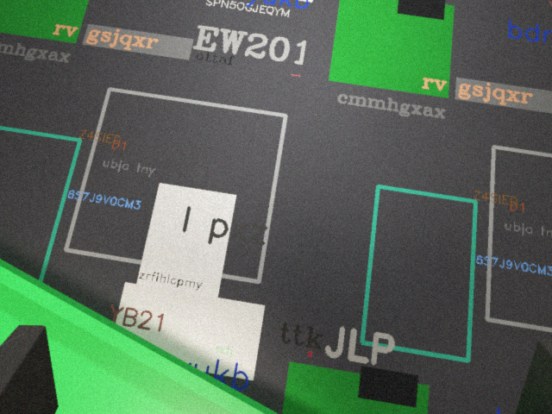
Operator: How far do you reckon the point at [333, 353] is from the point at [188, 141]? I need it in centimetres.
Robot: Between the point at [333, 353] and the point at [188, 141], the distance is 13.5 cm.
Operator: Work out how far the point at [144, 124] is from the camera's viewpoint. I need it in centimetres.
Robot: The depth of the point at [144, 124] is 26.4 cm.
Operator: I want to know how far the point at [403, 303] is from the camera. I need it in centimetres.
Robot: Seen from the camera, the point at [403, 303] lies at a depth of 24.4 cm.
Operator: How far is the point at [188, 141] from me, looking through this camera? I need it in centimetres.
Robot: Seen from the camera, the point at [188, 141] lies at a depth of 26.2 cm.
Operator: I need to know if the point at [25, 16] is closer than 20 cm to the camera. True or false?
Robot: False
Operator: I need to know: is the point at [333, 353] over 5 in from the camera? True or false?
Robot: True
